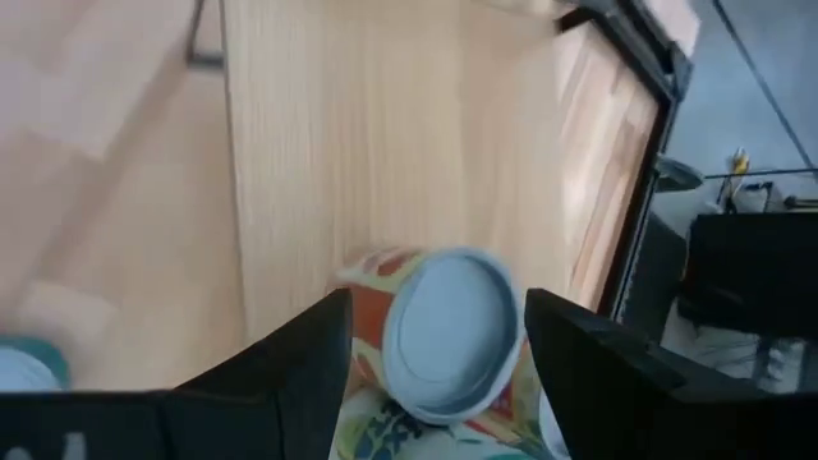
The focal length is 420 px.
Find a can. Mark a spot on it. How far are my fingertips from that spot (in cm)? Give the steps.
Where the fingertips would meet: pixel (446, 303), depth ≈ 10.9 cm
Can: pixel (436, 299), depth ≈ 15.7 cm
Ahead = object depth − fingertip depth = 15.7 − 10.9 = 4.8 cm
Right of the fingertips ≈ 0.1 cm
Down from the fingertips ≈ 0.7 cm
Straight-line distance = √(ahead² + right² + down²) = √(4.8² + 0.1² + 0.7²) = 4.9 cm
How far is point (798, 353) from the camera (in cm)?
237.6
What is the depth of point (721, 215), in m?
2.39
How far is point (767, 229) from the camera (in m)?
2.15
